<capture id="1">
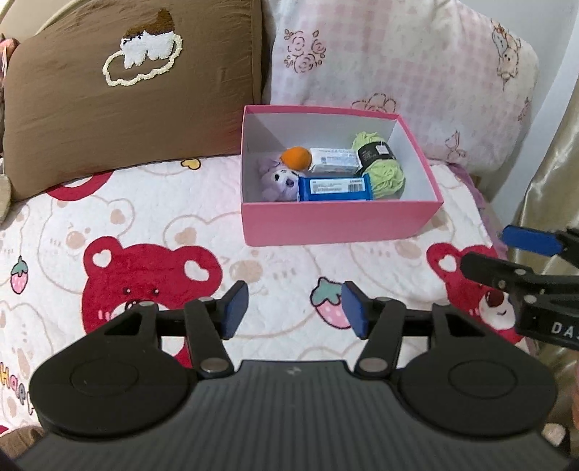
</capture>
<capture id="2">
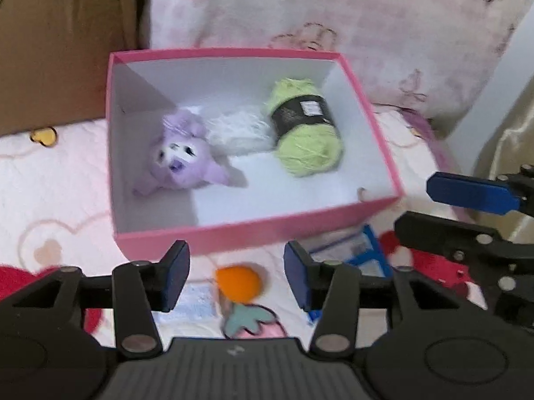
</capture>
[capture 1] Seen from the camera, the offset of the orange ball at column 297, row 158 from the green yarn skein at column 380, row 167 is 5.3 inches left, 0.5 inches up and 0.2 inches forward.
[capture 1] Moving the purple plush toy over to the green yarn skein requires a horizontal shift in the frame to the right.
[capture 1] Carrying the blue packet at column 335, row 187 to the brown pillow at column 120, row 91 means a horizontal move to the left in the frame.
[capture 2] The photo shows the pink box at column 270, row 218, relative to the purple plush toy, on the right.
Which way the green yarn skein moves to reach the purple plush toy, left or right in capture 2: left.
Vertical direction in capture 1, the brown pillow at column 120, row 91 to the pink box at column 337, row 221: down.
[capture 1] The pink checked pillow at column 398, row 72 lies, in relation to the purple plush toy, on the right side of it in the image.
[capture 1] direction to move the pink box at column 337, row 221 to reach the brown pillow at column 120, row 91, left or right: left
